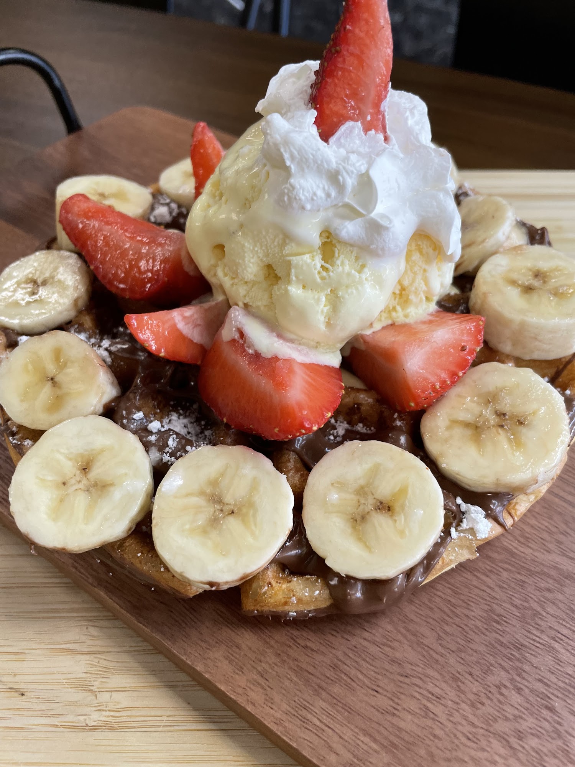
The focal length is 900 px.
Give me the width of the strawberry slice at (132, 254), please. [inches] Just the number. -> 0.8
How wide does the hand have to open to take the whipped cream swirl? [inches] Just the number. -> 2.0
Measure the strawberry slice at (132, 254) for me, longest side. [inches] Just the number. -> 1.7
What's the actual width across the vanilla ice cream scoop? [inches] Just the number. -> 2.5
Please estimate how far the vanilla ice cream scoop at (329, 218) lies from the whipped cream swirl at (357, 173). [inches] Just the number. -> 0.4
